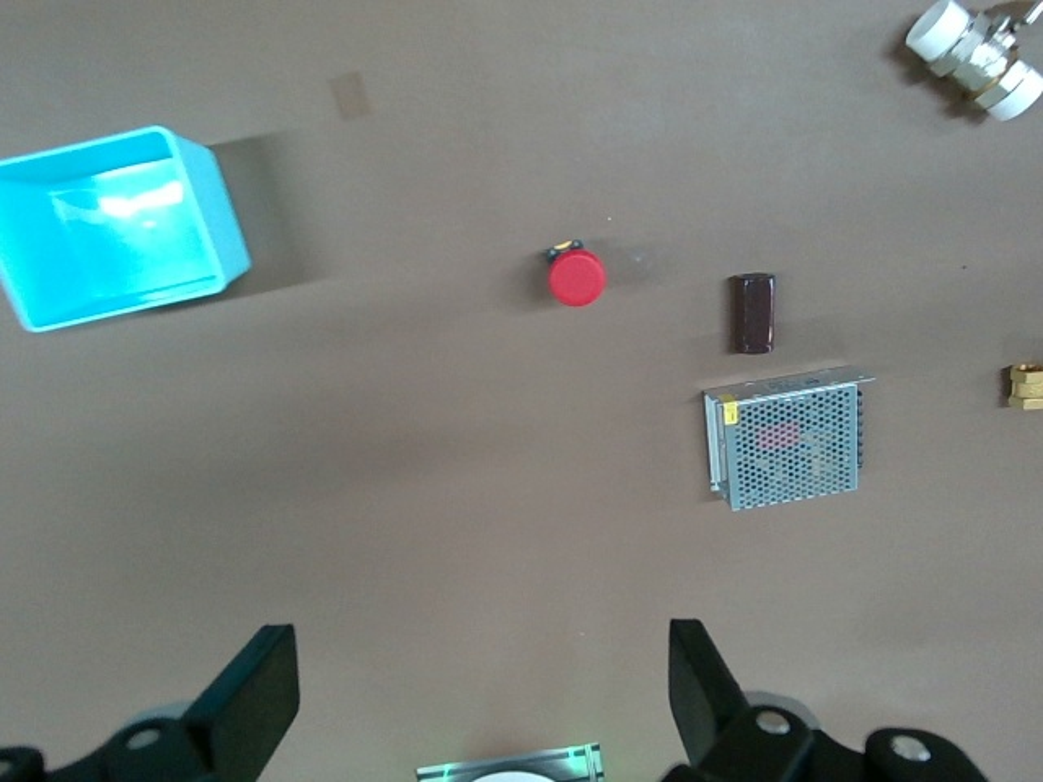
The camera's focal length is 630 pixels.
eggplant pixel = Not found.
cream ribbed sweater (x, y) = Not found.
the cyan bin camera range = 48.6 cm.
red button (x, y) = [576, 277]
